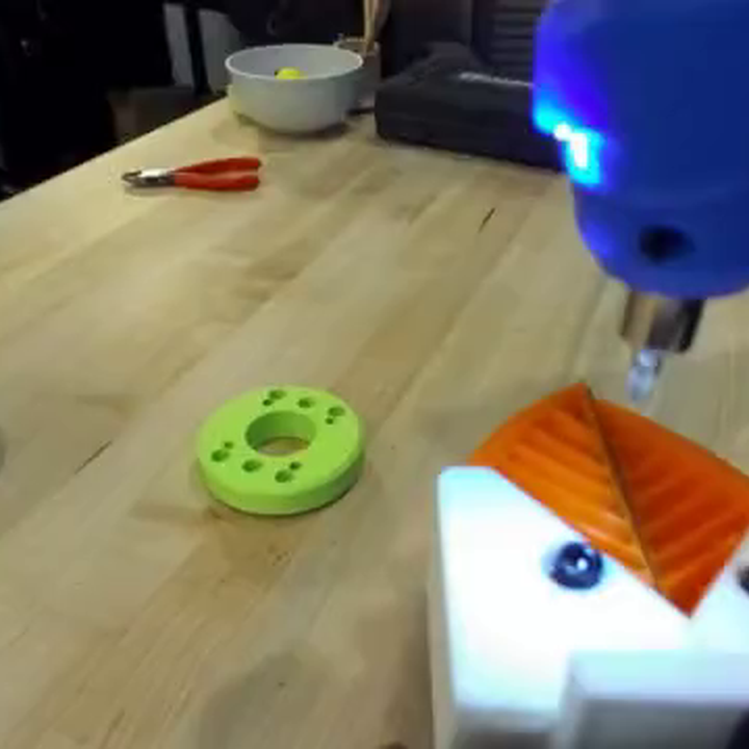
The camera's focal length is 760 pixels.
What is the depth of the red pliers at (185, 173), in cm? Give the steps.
Physical size ≈ 12.7 cm
Opposite edges: (125, 173), (256, 173)
Size in the image = 256 - 125 = 131 px
Distance = focal length * physical size / size in the image = 760 * 12.7 / 131 = 73.7 cm
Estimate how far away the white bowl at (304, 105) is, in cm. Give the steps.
Physical size ≈ 13.7 cm
Opposite edges: (229, 88), (356, 88)
Size in the image = 356 - 229 = 127 px
Distance = focal length * physical size / size in the image = 760 * 13.7 / 127 = 82.0 cm
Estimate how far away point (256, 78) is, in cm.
78.5
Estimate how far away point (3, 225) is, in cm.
65.9
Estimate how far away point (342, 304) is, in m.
0.56
